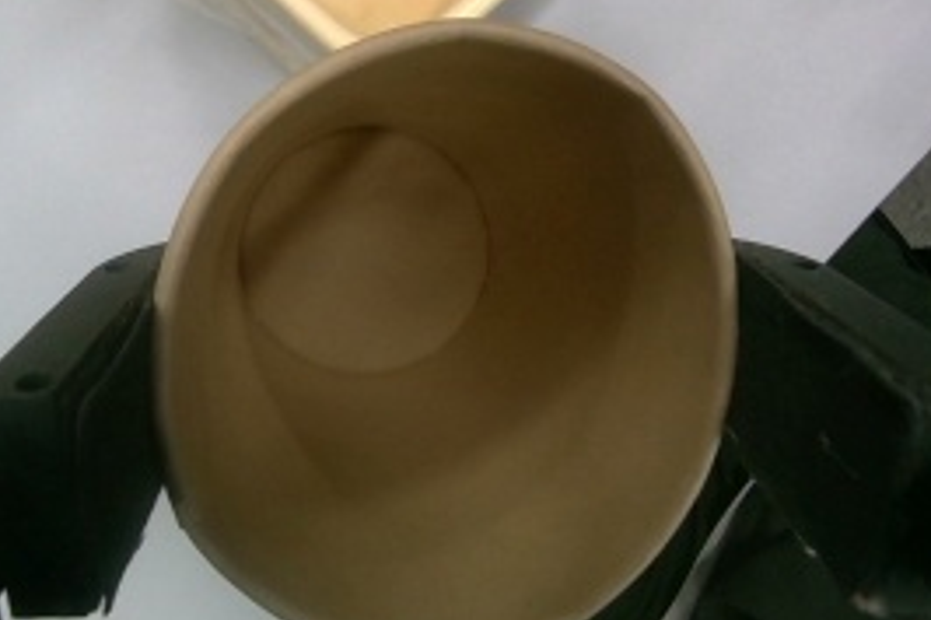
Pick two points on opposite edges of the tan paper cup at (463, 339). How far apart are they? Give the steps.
Real span ≈ 6.2 cm
Edges: (159, 339), (733, 339)
Span in the image = 733 - 159 = 574 px
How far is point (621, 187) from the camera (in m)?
0.09
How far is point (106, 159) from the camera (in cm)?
34.3
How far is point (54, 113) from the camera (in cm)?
33.7
